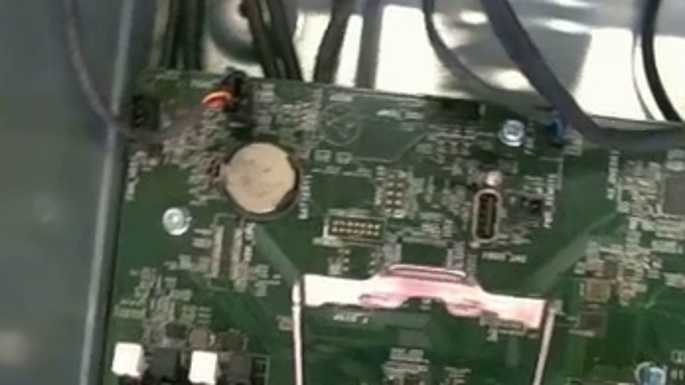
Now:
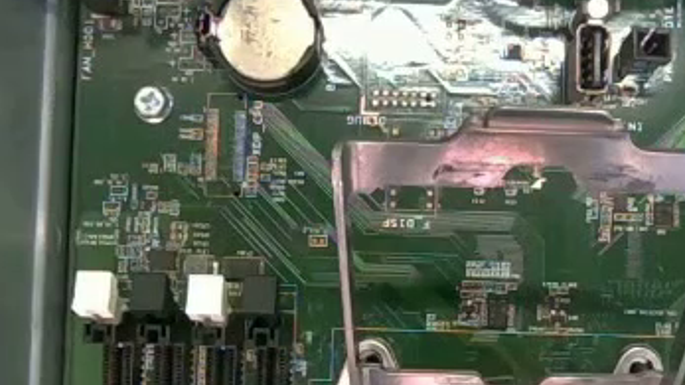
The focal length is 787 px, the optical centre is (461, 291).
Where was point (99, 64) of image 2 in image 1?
[140, 189]
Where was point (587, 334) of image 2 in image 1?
out of view
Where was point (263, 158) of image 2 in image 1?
[252, 264]
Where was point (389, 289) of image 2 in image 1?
[335, 364]
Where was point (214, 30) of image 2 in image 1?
[223, 174]
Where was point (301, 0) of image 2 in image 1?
[286, 157]
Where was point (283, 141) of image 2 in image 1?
[267, 252]
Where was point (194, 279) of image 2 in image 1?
[196, 354]
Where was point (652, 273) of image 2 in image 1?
[524, 365]
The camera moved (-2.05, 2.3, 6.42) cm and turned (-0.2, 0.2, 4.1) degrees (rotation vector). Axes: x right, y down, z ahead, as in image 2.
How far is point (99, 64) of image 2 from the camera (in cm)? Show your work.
In image 1: (140, 189)
Lens distortion: small
Corrected for the turn = (140, 189) rotated by (0.2, -0.2, -4.1) degrees = (130, 209)
Parallax in y = 209 - 64 = 145 px
Pixels from centre = 209 - 291 = -82 px
Depth = (focal length * move down - pixels from centre * move ahead) / parallax = (787 * 2.3 - (-82) * 6.42) / 145 = (1810.1 - (-526.44)) / 145 = 2336.54 / 145 = 16.1 cm
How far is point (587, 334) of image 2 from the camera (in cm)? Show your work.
In image 1: out of view, so can't triangulate
Estimated depth ≈ 16.2 cm
